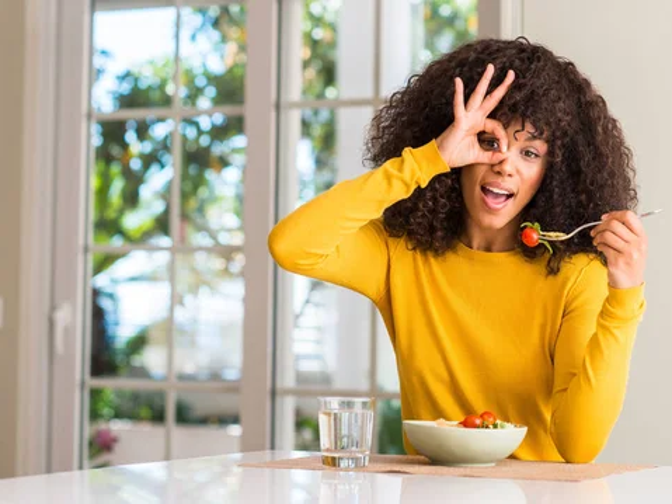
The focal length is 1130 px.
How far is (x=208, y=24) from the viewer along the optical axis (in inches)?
188

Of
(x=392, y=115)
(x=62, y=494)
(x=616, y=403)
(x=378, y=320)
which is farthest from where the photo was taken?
(x=378, y=320)

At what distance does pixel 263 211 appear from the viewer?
138 inches

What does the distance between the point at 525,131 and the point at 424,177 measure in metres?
0.22

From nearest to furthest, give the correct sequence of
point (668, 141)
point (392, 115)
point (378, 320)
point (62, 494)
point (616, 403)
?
point (62, 494), point (616, 403), point (392, 115), point (668, 141), point (378, 320)

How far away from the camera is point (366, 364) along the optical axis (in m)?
3.99

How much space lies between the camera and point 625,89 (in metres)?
2.96

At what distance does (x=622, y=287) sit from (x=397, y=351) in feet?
1.69

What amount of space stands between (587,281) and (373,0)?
172 centimetres

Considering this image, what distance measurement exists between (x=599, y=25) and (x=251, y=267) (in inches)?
50.3

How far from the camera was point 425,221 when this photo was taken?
2.21 metres

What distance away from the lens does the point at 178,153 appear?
371cm

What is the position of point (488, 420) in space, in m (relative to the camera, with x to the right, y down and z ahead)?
(0.23, 0.26, 1.72)

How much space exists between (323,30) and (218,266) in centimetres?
148

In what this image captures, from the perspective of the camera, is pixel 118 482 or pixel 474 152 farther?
pixel 474 152

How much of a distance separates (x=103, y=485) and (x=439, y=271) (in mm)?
941

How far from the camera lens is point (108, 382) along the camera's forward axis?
3796 millimetres

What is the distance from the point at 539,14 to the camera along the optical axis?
3.06m

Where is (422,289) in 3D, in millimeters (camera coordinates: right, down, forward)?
(166, 72, 2163)

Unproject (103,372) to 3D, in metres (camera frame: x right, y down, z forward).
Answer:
(-0.87, 0.45, 4.25)

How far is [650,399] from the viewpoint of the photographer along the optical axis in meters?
2.91

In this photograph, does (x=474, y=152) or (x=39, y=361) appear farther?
(x=39, y=361)
